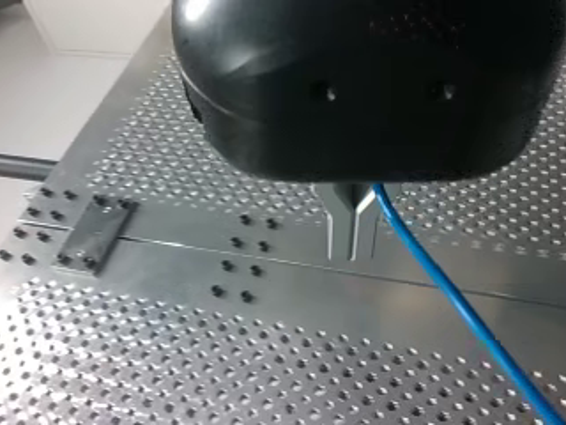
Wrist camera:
<question>Does the surface at (x=39, y=401) sit beyond the 8 inches mark from the camera?</question>
<answer>yes</answer>
<question>Work out which of the surface at (x=27, y=87) and the surface at (x=421, y=200) is closer to the camera. Reply in plain English.</question>
<answer>The nearer to the camera, of the surface at (x=27, y=87) and the surface at (x=421, y=200), is the surface at (x=421, y=200).</answer>
<question>Measure the surface at (x=294, y=367) to the surface at (x=39, y=401), straight line. (Unit: inches) Reply in plain English.</question>
<answer>The distance from the surface at (x=294, y=367) to the surface at (x=39, y=401) is 8.7 inches.</answer>
<question>Tell me the distance between the camera and the surface at (x=294, y=367). (Unit: inches) Reply in plain English.</question>
<answer>The surface at (x=294, y=367) lies at roughly 18.1 inches from the camera.</answer>
<question>Looking at this photo, what's the depth of the surface at (x=223, y=372)? (Unit: inches) Reply in plain English.</question>
<answer>Relative to the camera, the surface at (x=223, y=372) sits at a depth of 18.3 inches.</answer>
<question>Range to the surface at (x=32, y=287)? (Unit: inches) Reply in plain English.</question>
<answer>The surface at (x=32, y=287) sits 21.7 inches from the camera.</answer>
